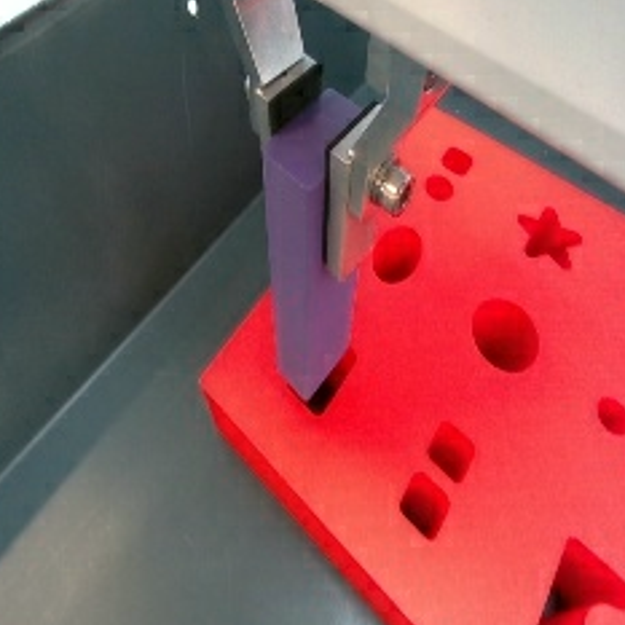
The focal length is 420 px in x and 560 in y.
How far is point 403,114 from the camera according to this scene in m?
0.10

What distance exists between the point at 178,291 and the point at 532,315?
23.3 cm

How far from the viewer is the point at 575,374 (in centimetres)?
22.1

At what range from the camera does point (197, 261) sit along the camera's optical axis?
317mm

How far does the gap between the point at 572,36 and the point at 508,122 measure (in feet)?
1.21

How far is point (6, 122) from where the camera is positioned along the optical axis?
0.20 meters

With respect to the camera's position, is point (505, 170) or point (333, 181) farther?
point (505, 170)

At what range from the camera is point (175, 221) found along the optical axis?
293 mm

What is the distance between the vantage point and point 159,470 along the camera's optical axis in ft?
0.82

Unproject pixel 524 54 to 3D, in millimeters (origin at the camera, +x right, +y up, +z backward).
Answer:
(32, 29, -64)

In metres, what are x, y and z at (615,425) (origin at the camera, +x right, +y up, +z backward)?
(0.154, -0.043, -0.218)

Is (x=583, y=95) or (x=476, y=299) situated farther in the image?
(x=476, y=299)

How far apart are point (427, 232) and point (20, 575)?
28.0cm

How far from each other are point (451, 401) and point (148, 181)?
0.693ft

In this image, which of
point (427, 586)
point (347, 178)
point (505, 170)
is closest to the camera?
point (347, 178)

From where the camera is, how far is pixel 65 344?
0.26 meters

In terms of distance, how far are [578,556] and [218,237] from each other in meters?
0.27

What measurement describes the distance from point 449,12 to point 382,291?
179 mm

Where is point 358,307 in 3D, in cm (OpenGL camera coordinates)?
(2.6, 0.2, -24.0)

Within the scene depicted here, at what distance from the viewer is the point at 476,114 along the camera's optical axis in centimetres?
39.0

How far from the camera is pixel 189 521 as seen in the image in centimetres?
23.8

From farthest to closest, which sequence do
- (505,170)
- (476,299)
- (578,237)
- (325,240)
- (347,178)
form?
(505,170), (578,237), (476,299), (325,240), (347,178)
